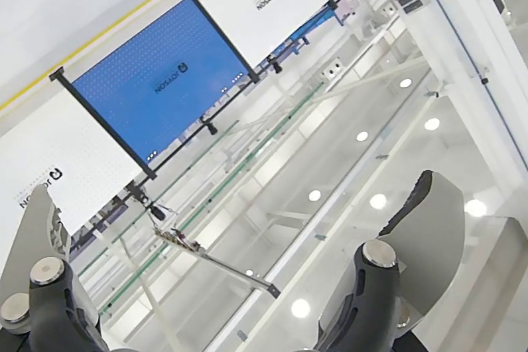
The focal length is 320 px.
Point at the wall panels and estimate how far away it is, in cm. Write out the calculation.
Pixel: (158, 82)
Edge pixels: (109, 123), (217, 34)
Size in pixels = sqrt((217 - 109)^2 + (123 - 34)^2) = 140 px
Real size: about 109.7 cm
Depth = focal length * real size / size in pixels = 320 * 109.7 / 140 = 250.7 cm
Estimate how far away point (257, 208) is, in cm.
481.1
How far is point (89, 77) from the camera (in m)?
2.32
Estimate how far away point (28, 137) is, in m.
2.30
